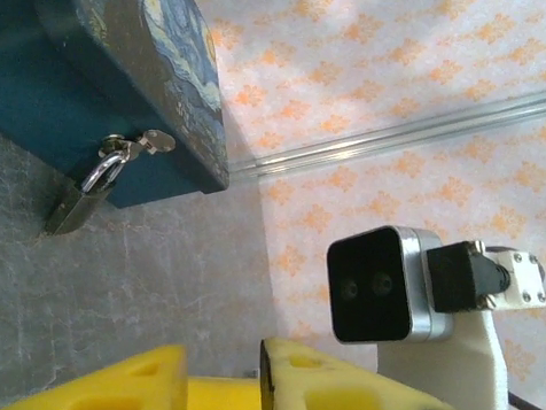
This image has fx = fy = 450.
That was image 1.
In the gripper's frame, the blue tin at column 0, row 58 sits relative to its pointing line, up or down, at 2 inches up.
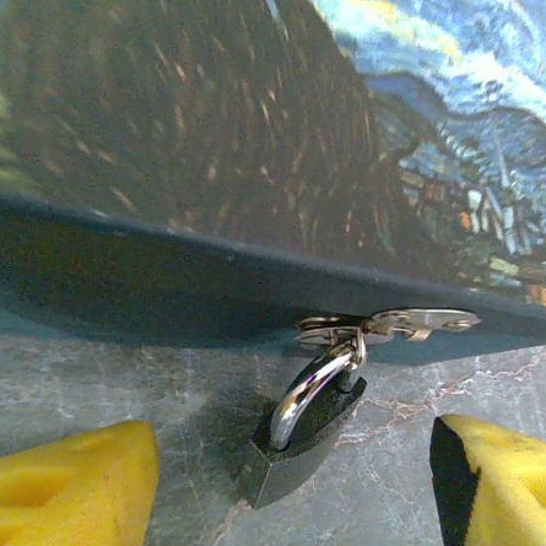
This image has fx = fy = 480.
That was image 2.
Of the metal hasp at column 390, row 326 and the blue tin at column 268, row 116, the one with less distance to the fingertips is the metal hasp.
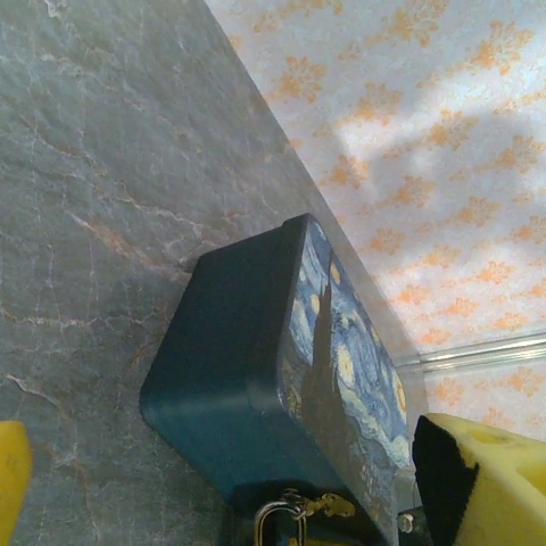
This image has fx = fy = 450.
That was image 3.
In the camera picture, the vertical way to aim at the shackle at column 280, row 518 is down.
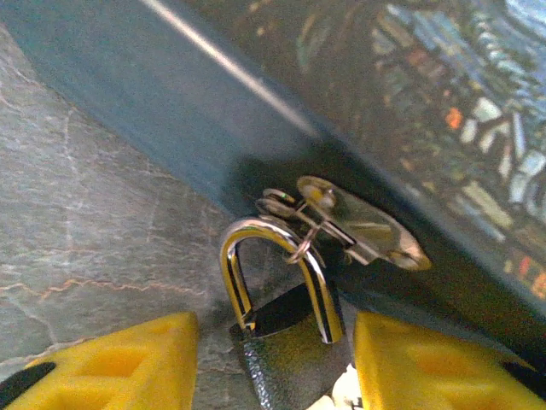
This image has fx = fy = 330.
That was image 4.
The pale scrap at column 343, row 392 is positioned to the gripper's right.
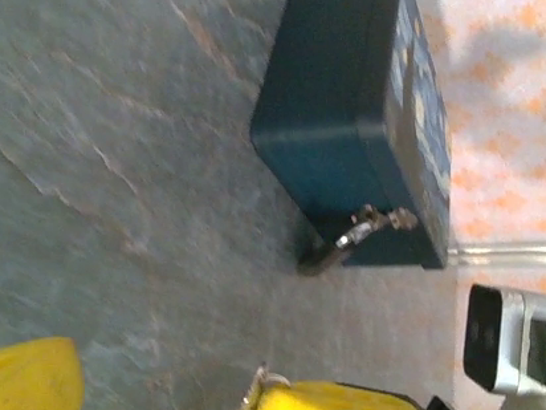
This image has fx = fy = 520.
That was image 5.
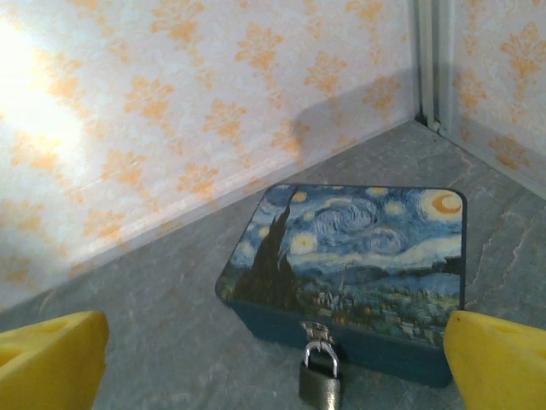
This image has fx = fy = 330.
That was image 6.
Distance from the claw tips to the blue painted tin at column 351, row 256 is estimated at 6 inches.
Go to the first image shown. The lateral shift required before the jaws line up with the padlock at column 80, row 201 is 3 inches to the left.
